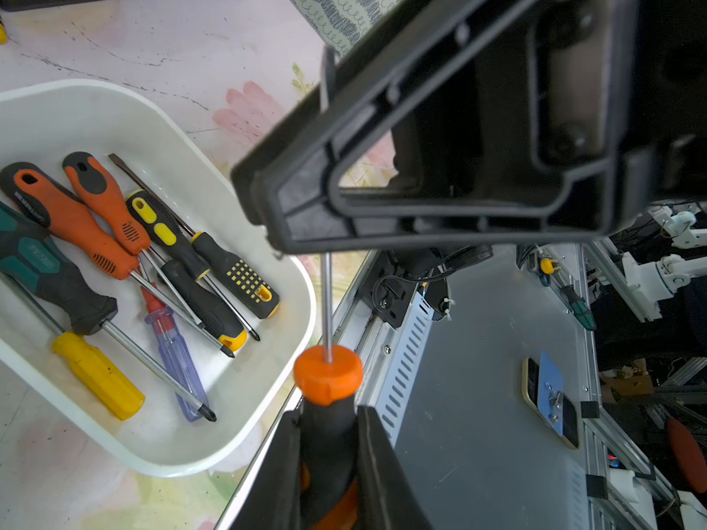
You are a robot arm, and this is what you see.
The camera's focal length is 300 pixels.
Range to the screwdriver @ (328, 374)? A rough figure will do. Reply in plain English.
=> Maybe 3 inches.
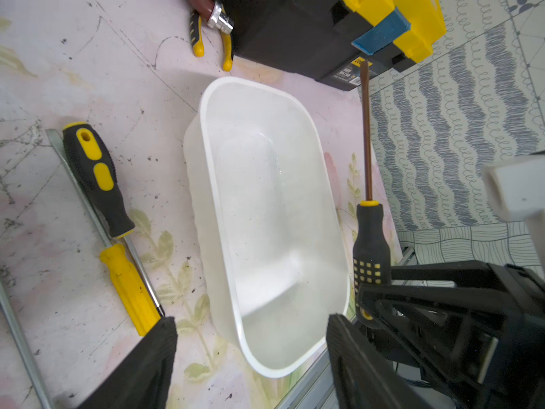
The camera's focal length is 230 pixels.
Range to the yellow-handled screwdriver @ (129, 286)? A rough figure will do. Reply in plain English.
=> Maybe 6 inches.
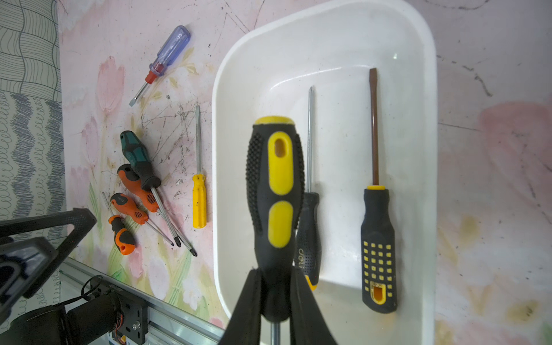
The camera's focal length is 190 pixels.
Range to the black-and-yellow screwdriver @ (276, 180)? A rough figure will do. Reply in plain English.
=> Maybe 3 inches.
